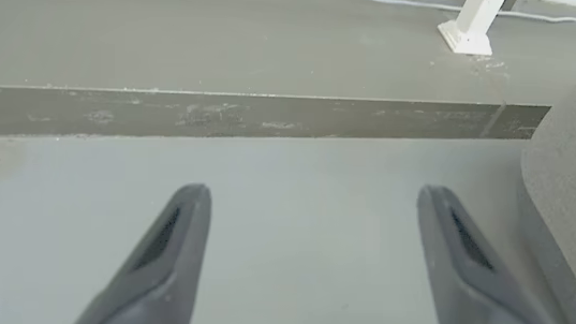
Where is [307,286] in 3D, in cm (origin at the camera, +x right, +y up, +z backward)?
(2.1, -13.8, -57.5)

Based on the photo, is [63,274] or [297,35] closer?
[63,274]

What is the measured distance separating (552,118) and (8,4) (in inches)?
27.01

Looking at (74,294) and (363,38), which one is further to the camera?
(363,38)

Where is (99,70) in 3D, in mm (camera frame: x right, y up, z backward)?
(-227, 110, -632)

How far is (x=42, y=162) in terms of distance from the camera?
24.03 inches

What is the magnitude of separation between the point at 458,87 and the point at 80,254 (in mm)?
555

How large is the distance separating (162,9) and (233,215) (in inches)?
12.90

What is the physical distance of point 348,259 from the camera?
61.0cm

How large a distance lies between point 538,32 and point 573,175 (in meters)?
0.510

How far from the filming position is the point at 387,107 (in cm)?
72.1

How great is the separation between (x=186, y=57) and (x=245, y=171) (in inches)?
6.59

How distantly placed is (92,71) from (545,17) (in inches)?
32.53

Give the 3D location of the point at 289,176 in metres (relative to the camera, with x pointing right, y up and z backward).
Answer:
(0.001, -0.019, -0.677)

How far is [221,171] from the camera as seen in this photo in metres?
0.660

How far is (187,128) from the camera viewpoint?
67.2 cm

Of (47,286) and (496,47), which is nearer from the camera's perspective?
(47,286)

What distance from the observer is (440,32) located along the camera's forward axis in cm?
86.7

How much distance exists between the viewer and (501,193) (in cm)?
73.7

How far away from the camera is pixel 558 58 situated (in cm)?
90.0

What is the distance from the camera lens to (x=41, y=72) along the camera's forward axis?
60.8cm
